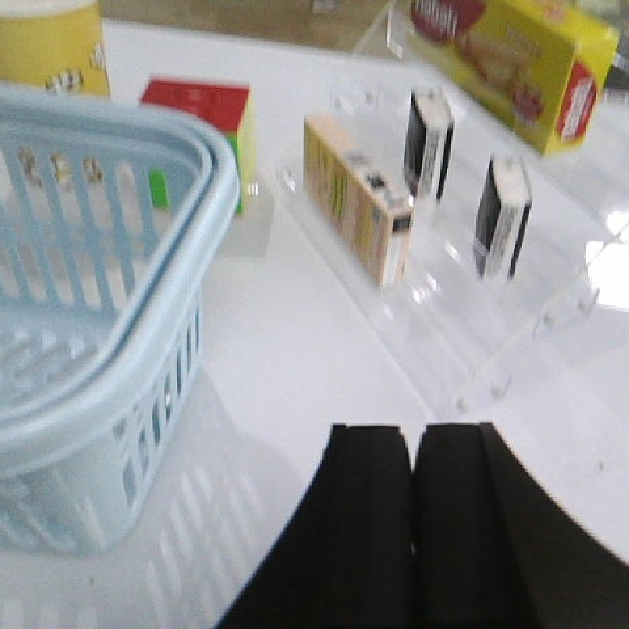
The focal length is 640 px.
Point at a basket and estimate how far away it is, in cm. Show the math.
Location: (112, 197)
Endpoints: (112, 104), (112, 544)
Size in the image = 544 − 104 = 440 px
Physical size ≈ 24.4 cm
Depth = focal length × physical size / size in the image = 640 × 24.4 / 440 = 35.5 cm
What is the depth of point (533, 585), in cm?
7.0
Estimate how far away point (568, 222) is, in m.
0.66
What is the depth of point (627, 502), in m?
0.44
